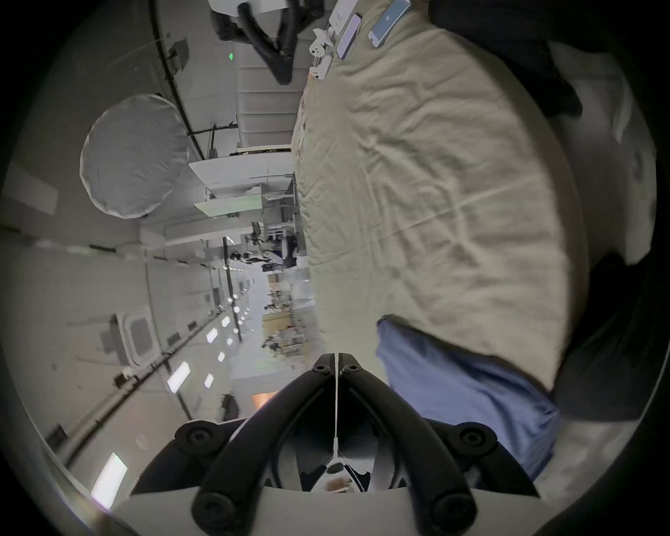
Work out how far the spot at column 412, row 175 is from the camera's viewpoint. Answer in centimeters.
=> Roughly 24 centimeters.
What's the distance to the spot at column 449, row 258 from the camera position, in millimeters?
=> Roughly 214 millimeters.
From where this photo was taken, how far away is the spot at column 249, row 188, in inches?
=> Roughly 138 inches.
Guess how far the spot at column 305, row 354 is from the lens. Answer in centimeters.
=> Roughly 464 centimeters.
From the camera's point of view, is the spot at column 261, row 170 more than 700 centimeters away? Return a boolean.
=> False
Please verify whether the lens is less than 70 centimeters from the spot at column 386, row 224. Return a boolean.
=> True
